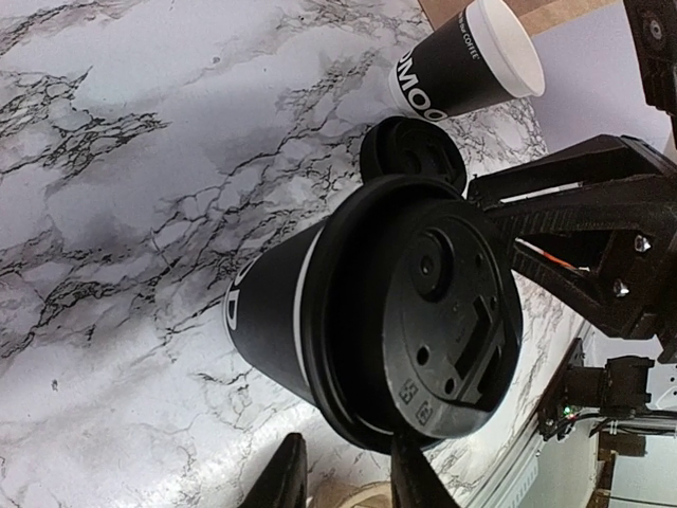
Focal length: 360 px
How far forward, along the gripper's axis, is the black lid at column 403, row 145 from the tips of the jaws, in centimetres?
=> 18.8 cm
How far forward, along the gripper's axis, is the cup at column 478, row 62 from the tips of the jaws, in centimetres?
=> 18.2 cm
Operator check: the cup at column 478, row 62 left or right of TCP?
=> right
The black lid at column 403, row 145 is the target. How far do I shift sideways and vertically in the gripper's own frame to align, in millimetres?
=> 39 mm right, 61 mm up
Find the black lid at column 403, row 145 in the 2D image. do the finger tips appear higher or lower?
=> lower
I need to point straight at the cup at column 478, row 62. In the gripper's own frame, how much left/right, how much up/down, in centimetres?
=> 9.0 cm right, 12.3 cm up
